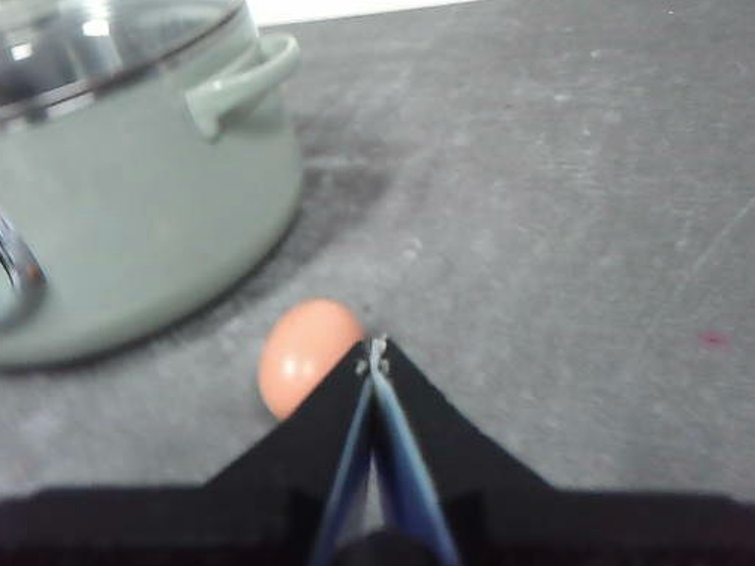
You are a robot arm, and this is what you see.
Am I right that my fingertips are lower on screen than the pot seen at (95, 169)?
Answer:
Yes
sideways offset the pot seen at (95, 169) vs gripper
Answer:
Left by 12.2 cm
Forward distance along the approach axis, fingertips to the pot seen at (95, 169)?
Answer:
Approx. 17.1 cm
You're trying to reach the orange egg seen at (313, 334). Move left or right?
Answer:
Left
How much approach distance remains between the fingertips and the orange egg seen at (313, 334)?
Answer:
Approx. 13.2 cm
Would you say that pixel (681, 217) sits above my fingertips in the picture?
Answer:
Yes
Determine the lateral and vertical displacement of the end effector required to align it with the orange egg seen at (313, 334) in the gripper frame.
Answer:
Left by 2.5 cm, down by 7.2 cm
